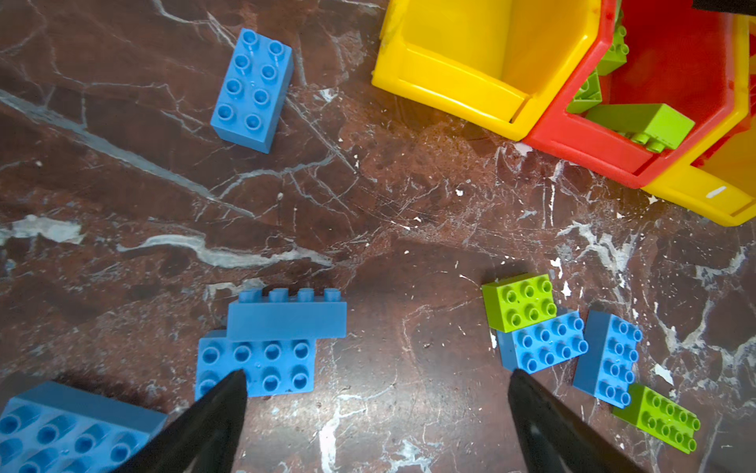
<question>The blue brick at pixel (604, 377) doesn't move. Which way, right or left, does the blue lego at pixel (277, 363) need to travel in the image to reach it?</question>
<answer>right</answer>
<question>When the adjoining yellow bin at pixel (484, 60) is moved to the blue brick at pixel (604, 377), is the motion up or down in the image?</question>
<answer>down</answer>
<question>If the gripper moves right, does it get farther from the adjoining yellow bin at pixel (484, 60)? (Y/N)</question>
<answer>N</answer>
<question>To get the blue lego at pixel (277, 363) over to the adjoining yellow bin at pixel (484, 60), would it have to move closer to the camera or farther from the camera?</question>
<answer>farther</answer>
